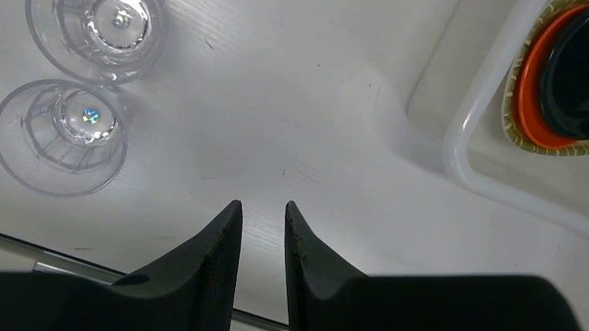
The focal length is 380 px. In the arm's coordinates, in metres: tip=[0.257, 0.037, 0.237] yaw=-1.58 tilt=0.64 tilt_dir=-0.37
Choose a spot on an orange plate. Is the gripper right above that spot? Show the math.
Orange plate: at (533, 125)
Going straight down, the gripper lands at: (210, 113)
Gap right in the picture ≈ 0.336 m
Gap up in the picture ≈ -0.017 m
Picture right, in the arm's axes = (cos(yaw), sin(yaw)) = (cos(-1.58), sin(-1.58)) = (-0.009, -1.000)
Picture up, in the arm's axes = (-sin(yaw), cos(yaw)) = (1.000, -0.009)
Move = gap right × picture right + gap up × picture up = 0.336 × (-0.009, -1.000) + (-0.017) × (1.000, -0.009) = (-0.020, -0.336) m
Goal = tip + move = (0.257, 0.037) + (-0.020, -0.336) = (0.237, -0.299) m
Length of the move = √((-0.020)² + (-0.336)²) = 0.337 m
Lined up (within 0.02 m)? 0.337 ≥ 0.02, so no
